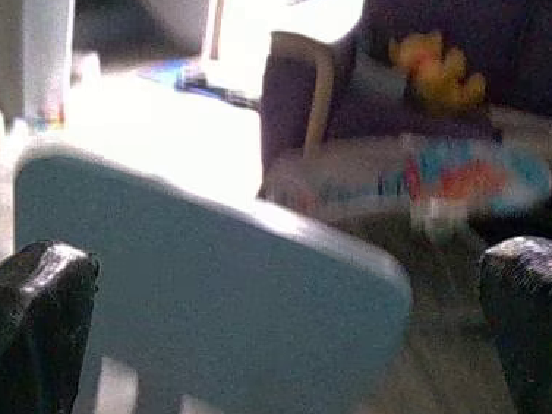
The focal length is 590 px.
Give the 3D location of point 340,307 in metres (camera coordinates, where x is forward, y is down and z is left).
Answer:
(0.418, 0.070, -0.045)

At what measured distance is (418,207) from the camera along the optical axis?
1205 millimetres

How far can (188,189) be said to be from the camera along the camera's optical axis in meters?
0.446

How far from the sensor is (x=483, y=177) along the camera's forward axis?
1.341m

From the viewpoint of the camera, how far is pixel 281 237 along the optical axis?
0.423 metres

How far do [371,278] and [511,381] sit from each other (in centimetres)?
31.2

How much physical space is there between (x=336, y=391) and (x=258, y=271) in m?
0.103

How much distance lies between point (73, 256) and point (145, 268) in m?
0.370

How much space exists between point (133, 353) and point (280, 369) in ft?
0.408

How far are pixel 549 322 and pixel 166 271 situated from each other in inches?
15.35

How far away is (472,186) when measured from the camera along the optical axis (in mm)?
1325

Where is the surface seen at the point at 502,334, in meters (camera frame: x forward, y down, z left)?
(0.101, 0.021, -0.038)

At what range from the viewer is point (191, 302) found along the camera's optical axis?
45.1 cm

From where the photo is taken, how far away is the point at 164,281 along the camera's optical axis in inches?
17.91

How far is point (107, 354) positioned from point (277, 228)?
187 mm

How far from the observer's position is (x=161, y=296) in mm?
458

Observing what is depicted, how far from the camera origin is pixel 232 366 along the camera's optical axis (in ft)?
1.485

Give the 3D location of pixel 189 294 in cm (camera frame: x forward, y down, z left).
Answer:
(45.1, 6.7, 6.5)
